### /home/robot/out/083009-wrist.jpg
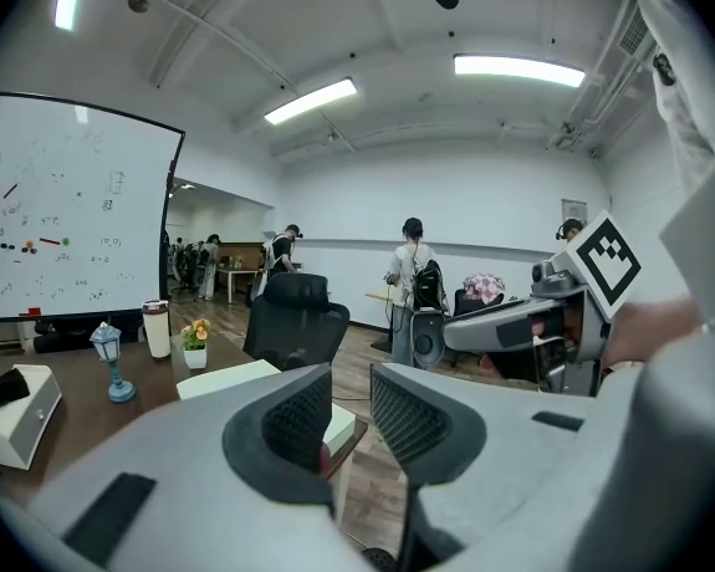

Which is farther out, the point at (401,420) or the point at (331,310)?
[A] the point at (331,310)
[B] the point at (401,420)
A
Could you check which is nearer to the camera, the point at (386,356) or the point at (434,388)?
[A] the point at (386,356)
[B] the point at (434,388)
B
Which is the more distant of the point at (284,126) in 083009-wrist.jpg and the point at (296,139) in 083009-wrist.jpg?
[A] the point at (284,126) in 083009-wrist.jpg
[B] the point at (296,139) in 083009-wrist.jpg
B
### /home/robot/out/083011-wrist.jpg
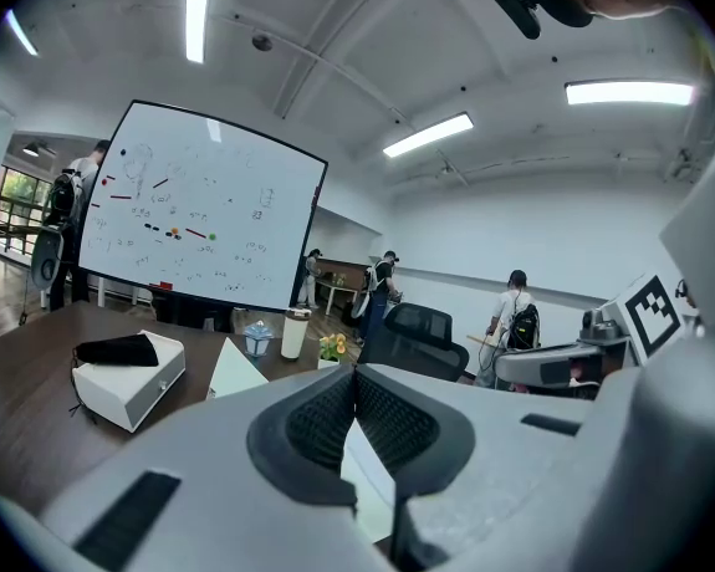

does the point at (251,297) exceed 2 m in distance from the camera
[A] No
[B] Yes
A
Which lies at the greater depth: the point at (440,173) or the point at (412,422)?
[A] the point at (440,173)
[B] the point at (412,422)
A
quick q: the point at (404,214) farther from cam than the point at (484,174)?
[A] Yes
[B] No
A
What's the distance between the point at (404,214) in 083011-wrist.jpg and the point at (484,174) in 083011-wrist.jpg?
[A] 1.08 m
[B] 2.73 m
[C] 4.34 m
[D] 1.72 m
D
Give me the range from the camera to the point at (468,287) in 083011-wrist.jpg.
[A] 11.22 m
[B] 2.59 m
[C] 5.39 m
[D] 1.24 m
B
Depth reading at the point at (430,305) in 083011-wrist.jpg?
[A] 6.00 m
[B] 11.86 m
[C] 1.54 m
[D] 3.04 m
D
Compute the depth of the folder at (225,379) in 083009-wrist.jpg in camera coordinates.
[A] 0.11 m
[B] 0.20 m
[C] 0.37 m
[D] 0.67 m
C
